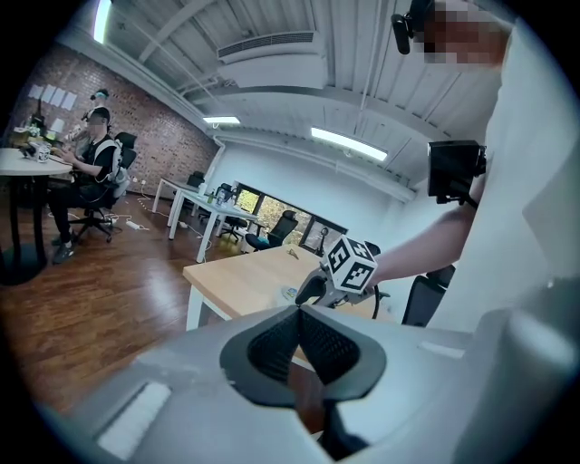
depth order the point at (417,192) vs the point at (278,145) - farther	the point at (278,145)
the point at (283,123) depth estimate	2.51 metres
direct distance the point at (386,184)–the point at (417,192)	0.61 metres
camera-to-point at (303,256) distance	1.04 metres
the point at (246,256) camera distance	0.60 metres
